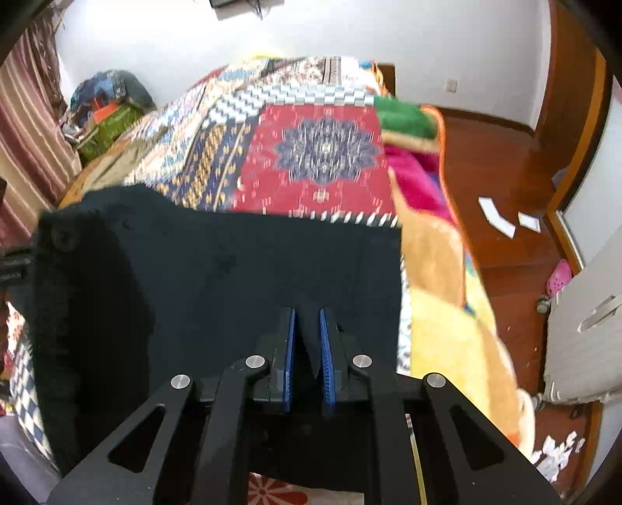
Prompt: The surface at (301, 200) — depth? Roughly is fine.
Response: Approx. 230 millimetres

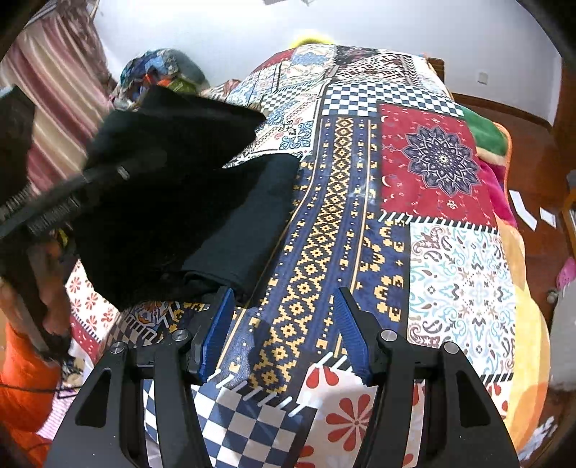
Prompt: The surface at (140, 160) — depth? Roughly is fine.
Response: Approx. 124 millimetres

